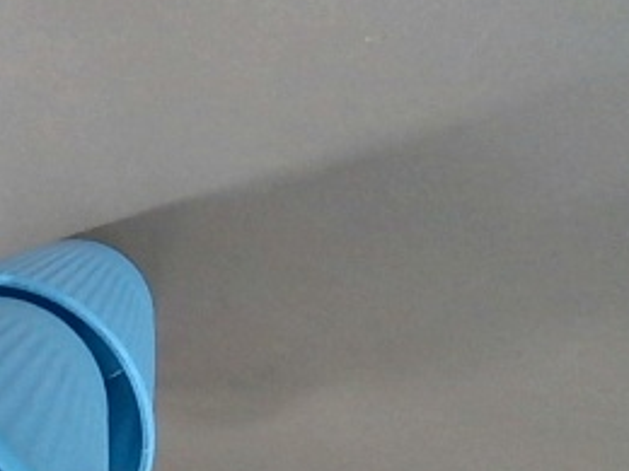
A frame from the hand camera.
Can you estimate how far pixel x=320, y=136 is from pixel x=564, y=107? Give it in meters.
Approximately 0.080 m
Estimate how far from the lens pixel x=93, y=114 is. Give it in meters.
Approximately 0.319 m
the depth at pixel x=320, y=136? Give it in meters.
Approximately 0.324 m
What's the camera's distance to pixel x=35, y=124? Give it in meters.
Approximately 0.319 m
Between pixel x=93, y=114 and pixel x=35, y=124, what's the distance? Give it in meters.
Approximately 0.021 m
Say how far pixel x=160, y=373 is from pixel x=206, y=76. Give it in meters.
Approximately 0.110 m
